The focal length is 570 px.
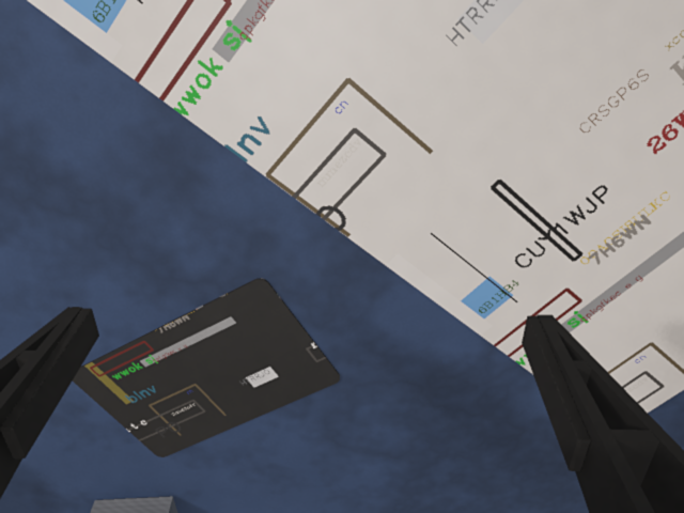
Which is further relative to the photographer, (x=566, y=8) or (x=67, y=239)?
(x=67, y=239)

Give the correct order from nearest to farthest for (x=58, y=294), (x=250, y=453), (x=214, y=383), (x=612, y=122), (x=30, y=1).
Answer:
1. (x=30, y=1)
2. (x=612, y=122)
3. (x=58, y=294)
4. (x=214, y=383)
5. (x=250, y=453)

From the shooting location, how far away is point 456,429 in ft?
0.756

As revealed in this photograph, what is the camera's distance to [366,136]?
16.5 centimetres

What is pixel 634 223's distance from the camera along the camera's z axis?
0.182 metres

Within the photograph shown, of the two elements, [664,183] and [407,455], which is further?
[407,455]

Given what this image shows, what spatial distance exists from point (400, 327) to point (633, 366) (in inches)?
3.57

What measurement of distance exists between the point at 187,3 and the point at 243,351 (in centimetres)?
11.5

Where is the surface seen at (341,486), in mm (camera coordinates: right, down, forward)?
(0, 100, 248)

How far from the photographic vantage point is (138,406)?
21.8cm

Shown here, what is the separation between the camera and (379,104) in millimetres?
160

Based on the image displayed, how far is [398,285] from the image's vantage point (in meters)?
0.193

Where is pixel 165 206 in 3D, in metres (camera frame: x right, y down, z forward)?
(-0.054, -0.015, 0.175)

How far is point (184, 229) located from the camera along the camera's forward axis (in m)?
0.179

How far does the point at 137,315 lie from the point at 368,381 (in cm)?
8.6

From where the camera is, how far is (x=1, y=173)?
0.168 metres

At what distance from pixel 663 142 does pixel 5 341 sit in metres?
0.224
